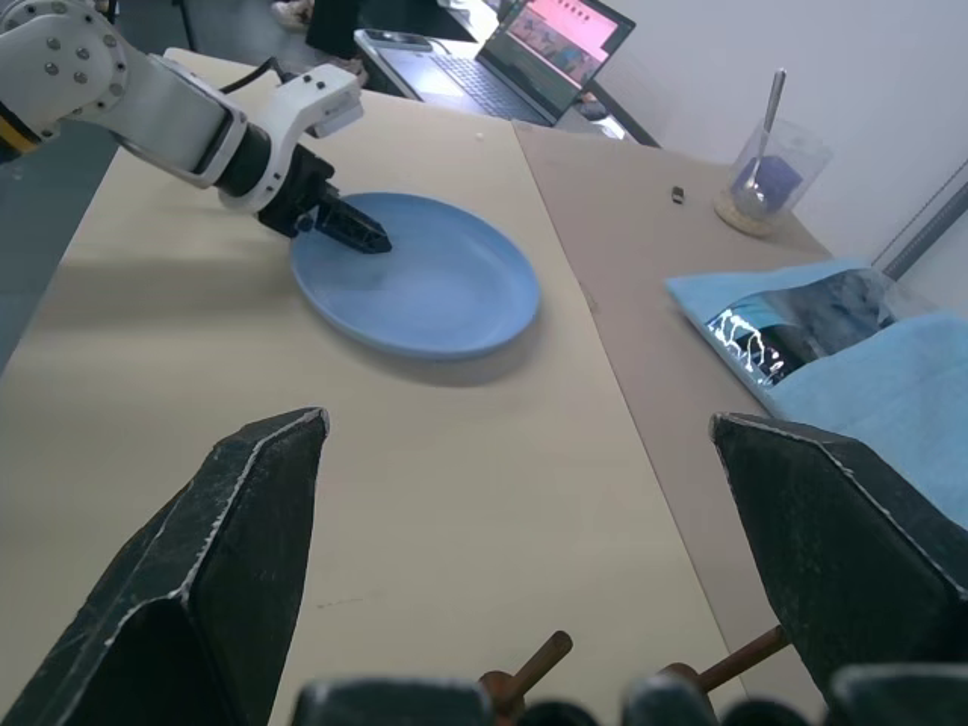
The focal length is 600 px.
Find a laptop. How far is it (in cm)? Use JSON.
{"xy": [549, 46], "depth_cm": 117.2}
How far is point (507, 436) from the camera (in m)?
0.39
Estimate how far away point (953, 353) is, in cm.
49.4
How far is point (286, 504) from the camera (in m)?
0.08
